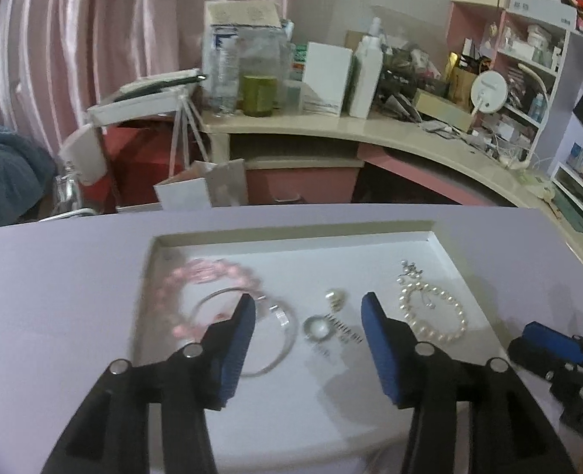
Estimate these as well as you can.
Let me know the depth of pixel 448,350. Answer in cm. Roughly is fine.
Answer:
18 cm.
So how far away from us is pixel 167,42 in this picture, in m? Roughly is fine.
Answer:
0.57 m.
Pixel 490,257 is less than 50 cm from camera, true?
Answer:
Yep.
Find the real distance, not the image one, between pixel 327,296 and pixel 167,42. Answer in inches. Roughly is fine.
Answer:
33 in.
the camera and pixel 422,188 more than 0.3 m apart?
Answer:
Yep.
